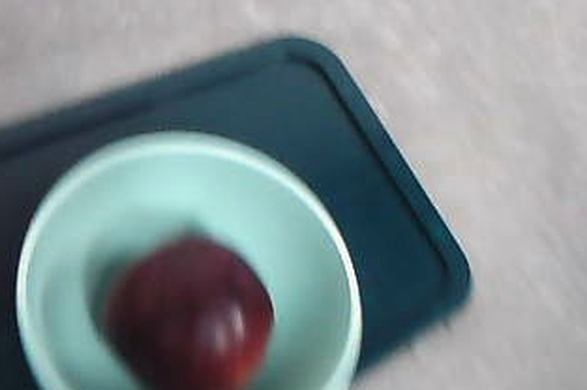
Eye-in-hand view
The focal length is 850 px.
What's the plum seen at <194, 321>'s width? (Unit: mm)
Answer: 62
